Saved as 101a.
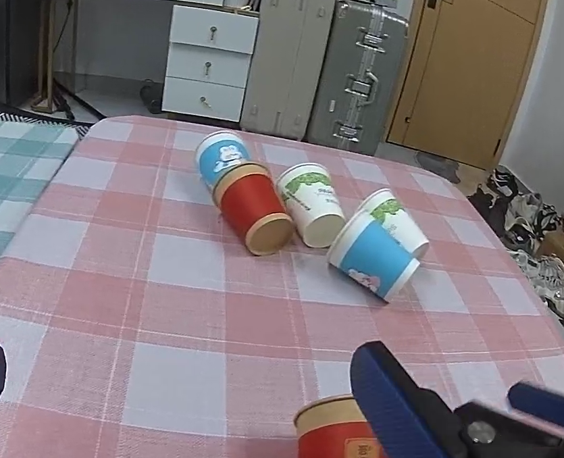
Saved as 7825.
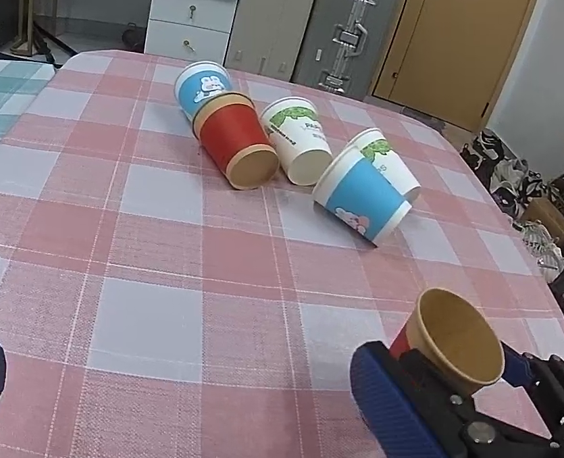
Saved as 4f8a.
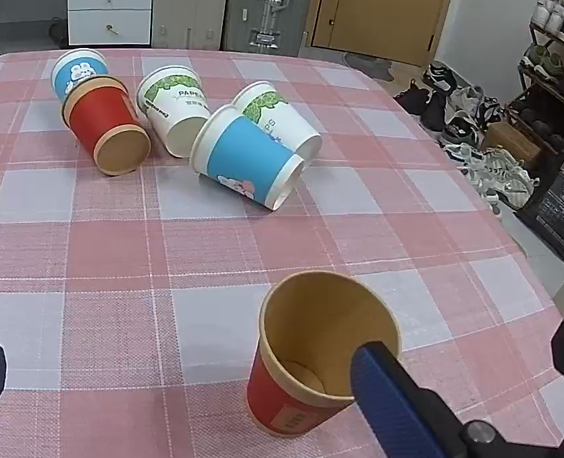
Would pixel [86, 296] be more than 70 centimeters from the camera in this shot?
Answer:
No
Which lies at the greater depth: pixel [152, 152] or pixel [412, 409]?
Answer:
Pixel [152, 152], I'd say.
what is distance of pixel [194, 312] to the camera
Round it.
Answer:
28 centimeters from the camera.
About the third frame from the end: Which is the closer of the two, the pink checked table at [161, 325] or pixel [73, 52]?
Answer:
Should be the pink checked table at [161, 325].
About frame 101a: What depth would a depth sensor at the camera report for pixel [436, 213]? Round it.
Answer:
67 centimeters or so.
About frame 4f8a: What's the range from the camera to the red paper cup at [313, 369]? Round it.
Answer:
It's roughly 26 centimeters from the lens.
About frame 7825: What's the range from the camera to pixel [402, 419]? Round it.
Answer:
Maybe 9 centimeters.
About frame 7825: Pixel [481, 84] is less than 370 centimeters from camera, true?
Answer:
Yes
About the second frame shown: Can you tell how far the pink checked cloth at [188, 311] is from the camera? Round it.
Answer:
Roughly 28 centimeters from the viewpoint.
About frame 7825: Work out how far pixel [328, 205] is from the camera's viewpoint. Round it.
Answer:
Roughly 41 centimeters from the viewpoint.
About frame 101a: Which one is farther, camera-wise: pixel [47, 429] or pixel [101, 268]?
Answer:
Pixel [101, 268] sits farther back.
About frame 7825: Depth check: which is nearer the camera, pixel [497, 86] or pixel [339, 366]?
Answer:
Pixel [339, 366] is nearer.
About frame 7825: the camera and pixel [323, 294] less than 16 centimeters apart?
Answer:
No
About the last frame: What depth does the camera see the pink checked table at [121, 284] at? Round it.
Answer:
It's 28 centimeters away.
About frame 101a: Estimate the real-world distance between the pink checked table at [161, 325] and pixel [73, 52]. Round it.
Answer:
It's about 208 centimeters.
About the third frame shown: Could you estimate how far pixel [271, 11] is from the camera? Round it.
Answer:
Close to 156 centimeters.
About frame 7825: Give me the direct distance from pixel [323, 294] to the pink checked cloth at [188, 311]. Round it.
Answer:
They're about 12 centimeters apart.
